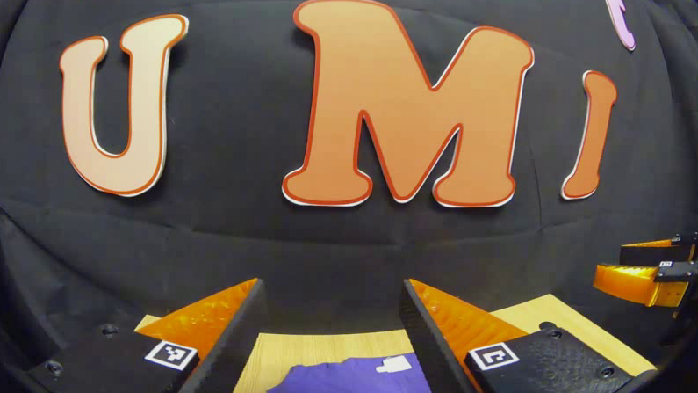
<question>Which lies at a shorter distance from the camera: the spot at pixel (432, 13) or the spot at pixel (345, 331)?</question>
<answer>The spot at pixel (432, 13)</answer>
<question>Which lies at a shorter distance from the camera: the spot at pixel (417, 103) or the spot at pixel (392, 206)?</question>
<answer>The spot at pixel (417, 103)</answer>
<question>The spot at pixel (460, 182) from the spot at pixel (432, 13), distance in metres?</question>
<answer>0.278 m</answer>
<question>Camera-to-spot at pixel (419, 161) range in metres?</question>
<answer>0.364 m</answer>
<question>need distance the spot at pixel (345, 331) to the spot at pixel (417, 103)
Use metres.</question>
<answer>0.487 m</answer>
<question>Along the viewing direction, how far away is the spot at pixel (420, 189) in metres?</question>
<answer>0.390 m</answer>
